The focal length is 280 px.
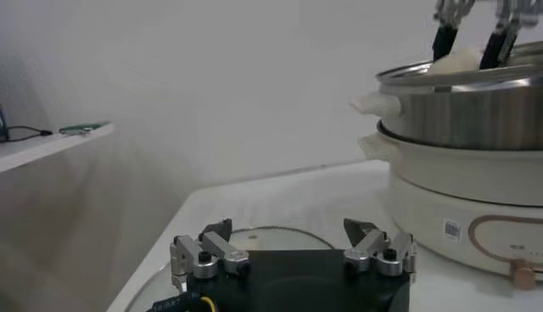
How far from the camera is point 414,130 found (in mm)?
313

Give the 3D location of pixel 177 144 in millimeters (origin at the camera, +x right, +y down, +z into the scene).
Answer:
(-243, -36, 702)

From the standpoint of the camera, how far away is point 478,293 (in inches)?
11.21

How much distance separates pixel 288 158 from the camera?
2.310 feet

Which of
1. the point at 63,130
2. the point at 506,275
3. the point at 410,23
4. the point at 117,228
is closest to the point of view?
the point at 506,275

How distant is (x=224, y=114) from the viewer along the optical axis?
2.214ft

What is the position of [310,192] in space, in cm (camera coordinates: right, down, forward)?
(7.6, 7.0, 59.0)

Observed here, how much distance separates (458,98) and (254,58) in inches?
18.31

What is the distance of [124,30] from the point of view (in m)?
0.62

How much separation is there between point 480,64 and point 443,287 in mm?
247

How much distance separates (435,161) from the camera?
298mm

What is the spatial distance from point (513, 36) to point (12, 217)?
1130 millimetres

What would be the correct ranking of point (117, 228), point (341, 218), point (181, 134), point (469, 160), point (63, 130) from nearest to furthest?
point (469, 160) < point (341, 218) < point (63, 130) < point (181, 134) < point (117, 228)

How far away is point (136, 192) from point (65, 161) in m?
0.20

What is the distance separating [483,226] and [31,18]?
914 millimetres

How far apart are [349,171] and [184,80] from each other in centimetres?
44.1

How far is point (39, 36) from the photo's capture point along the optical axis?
0.63 m

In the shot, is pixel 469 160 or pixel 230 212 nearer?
pixel 469 160

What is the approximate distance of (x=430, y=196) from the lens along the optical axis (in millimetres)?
318

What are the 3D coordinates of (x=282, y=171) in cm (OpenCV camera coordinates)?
(2.2, 3.3, 71.6)

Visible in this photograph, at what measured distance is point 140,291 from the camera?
38.4 centimetres

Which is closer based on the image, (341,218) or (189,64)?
(341,218)

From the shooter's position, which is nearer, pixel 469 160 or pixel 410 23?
pixel 469 160
